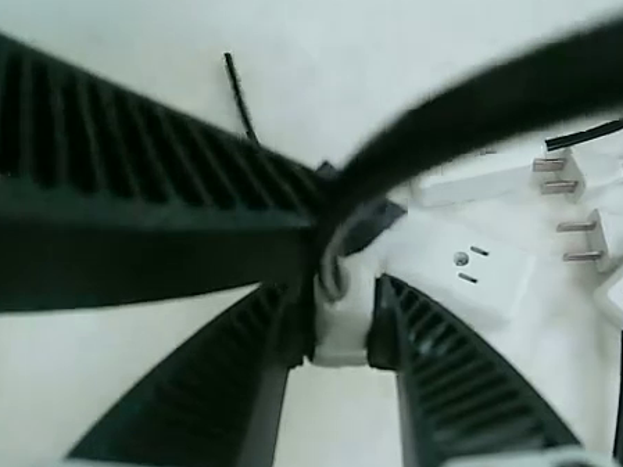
The spot at pixel (319,211) has a depth from the camera of 83mm.
The depth of the spot at pixel (600,392) is 223mm.
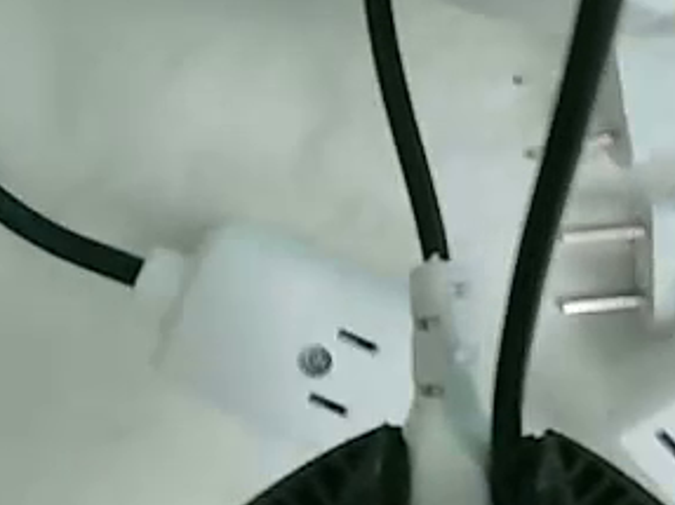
The spot at pixel (429,130) has a depth from the camera of 189mm.
The depth of the spot at pixel (149,475) is 203mm.
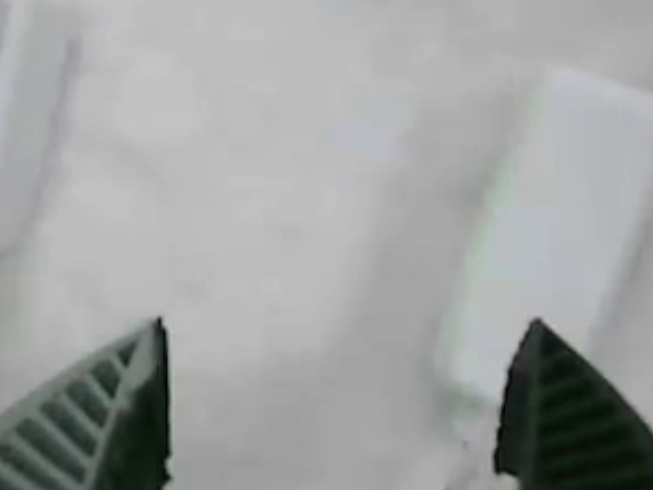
The spot at pixel (374,74) has a depth from the camera of 173mm.
The depth of the spot at pixel (101,14) is 179mm.
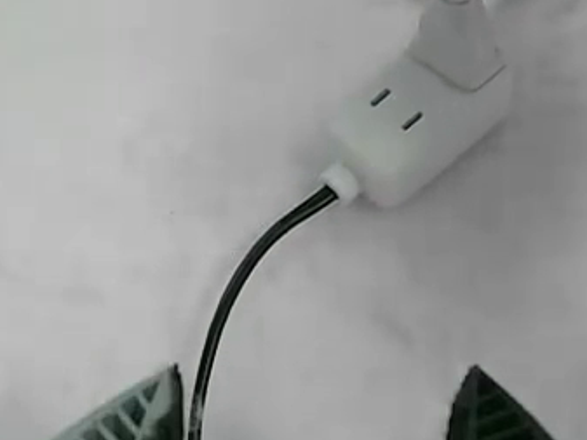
The spot at pixel (9,390) has a depth from the camera of 214mm.
The depth of the spot at pixel (0,14) is 274mm.
